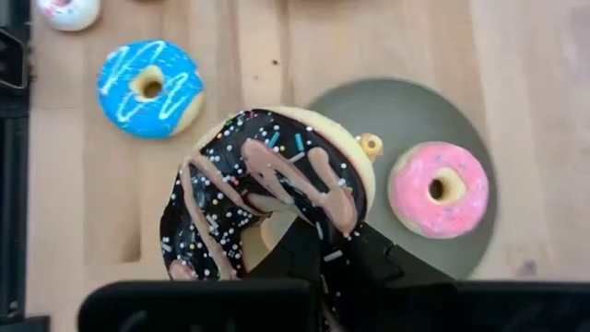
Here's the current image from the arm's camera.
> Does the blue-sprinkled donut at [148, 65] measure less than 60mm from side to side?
no
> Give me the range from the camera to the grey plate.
273mm
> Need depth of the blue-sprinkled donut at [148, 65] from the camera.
242mm
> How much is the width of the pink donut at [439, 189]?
82mm
